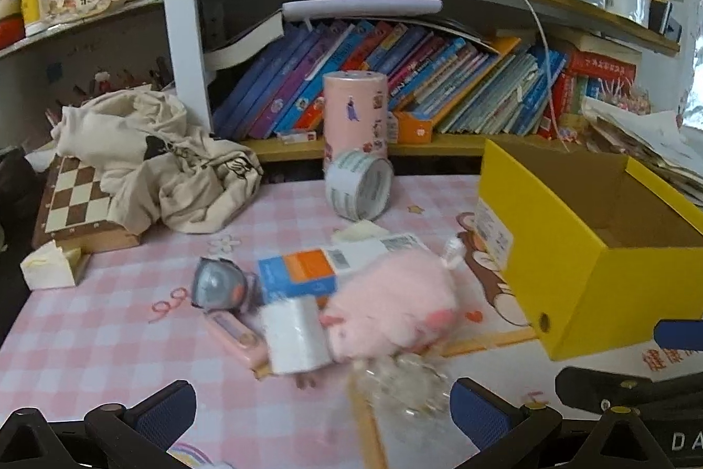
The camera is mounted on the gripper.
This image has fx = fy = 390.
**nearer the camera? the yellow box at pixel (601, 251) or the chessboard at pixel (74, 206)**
the yellow box

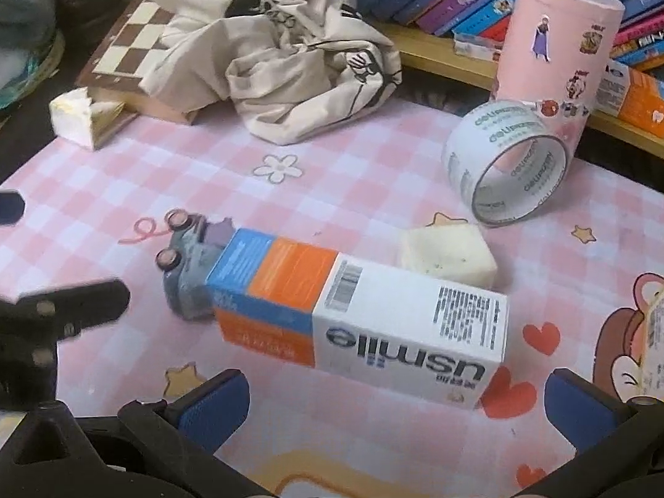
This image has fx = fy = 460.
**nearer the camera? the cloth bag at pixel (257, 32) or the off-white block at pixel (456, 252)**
the off-white block

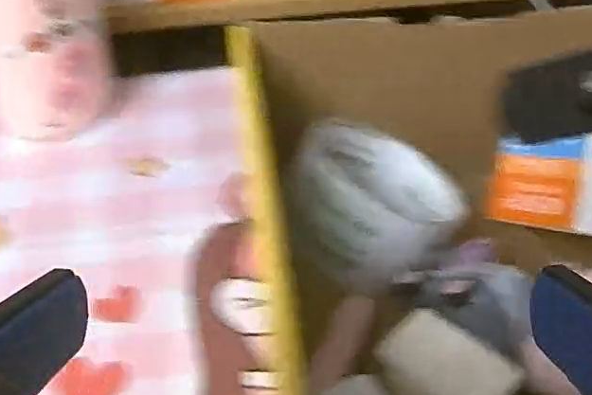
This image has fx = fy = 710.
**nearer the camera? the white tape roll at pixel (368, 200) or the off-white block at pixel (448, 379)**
the off-white block

